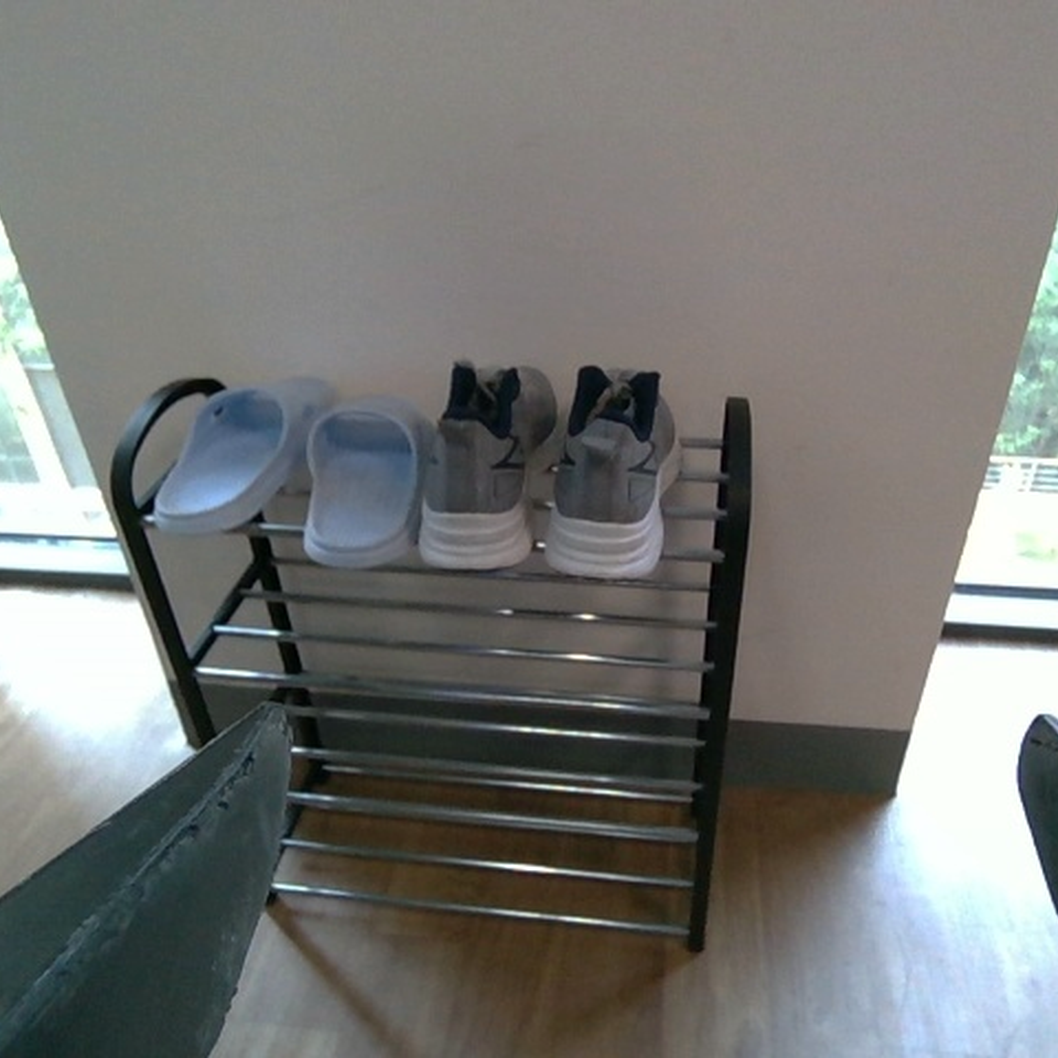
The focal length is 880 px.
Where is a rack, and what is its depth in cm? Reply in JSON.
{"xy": [483, 816], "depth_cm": 100.9}
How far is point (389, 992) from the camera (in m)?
0.865
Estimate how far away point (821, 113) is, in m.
0.624
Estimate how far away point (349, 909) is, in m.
0.937
